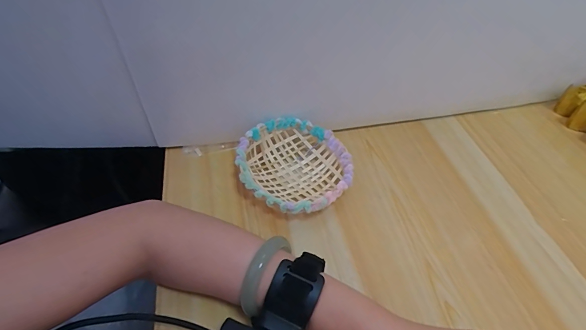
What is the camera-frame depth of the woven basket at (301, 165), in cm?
37.3
